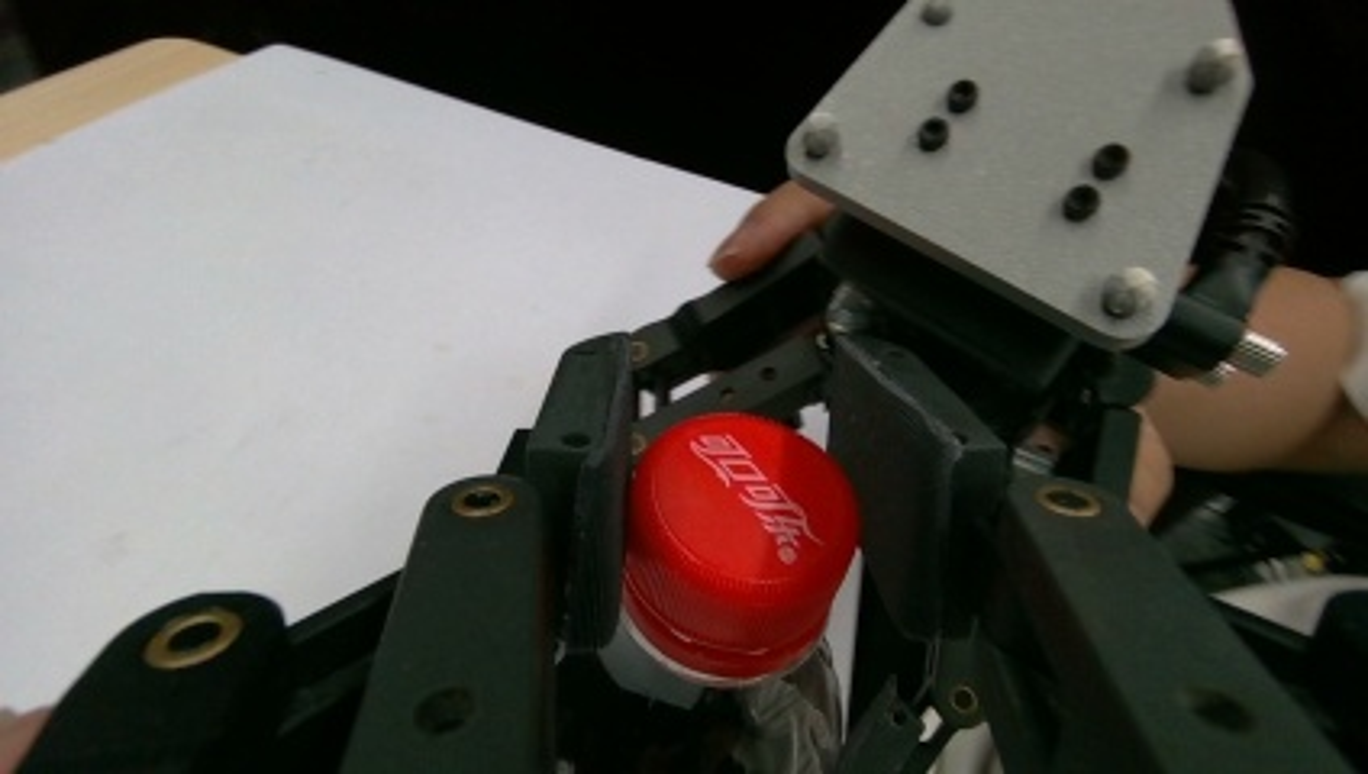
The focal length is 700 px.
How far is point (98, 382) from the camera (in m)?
0.299
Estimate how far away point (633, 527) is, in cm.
9.2
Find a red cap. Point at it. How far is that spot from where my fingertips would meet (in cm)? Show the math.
Where the fingertips would meet: at (743, 433), depth ≈ 11.4 cm
Red cap: at (740, 540), depth ≈ 8.9 cm
Forward = object depth − fingertip depth = 8.9 − 11.4 = -2.5 cm
Right of the fingertips ≈ -0.2 cm
Down from the fingertips ≈ 1.2 cm
Total distance = √(forward² + right² + down²) = √((-2.5)² + (-0.2)² + 1.2²) = 2.8 cm
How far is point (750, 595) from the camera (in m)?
0.085
